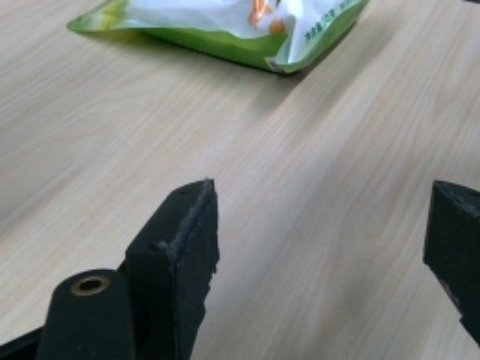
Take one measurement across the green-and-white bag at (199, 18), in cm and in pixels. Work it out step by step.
True size ≈ 21.2 cm
Edge pixels: (74, 18), (355, 18)
Size in the image = 355 − 74 = 281 px
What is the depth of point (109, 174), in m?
0.214
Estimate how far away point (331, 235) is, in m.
0.192
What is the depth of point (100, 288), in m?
0.065
